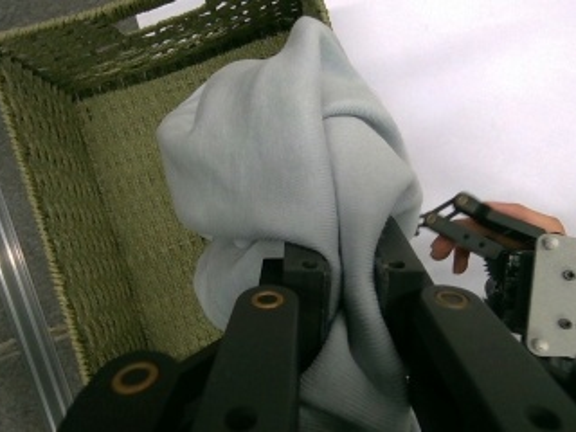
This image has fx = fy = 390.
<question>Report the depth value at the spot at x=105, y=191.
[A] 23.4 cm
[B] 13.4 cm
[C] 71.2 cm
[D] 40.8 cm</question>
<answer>[D]</answer>
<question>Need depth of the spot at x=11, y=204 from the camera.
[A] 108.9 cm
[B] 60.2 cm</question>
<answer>[A]</answer>
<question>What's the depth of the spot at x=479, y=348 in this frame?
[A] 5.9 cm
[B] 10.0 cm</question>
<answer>[A]</answer>
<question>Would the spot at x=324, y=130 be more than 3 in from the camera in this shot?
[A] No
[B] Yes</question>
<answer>[B]</answer>
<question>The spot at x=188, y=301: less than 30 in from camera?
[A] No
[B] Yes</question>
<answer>[B]</answer>
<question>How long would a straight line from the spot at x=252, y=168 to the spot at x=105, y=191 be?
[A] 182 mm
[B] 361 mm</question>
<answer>[B]</answer>
